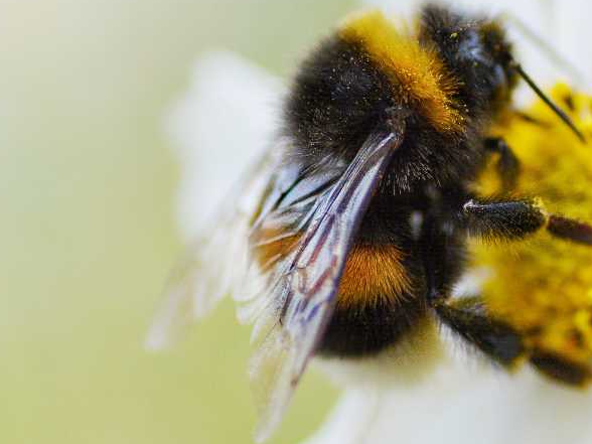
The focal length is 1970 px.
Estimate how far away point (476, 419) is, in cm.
9.7
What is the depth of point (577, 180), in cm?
9.1
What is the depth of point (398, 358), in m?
0.086
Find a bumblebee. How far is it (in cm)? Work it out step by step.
Position in the image: (381, 207)
Edges: (259, 435), (502, 27)
Span in pixels = √((502 - 259)² + (435 - 27)²) = 475 px
Actual span ≈ 2.1 cm
Distance from the camera = focal length · actual span / span in pixels = 1970 · 2.1 / 475 = 8.7 cm
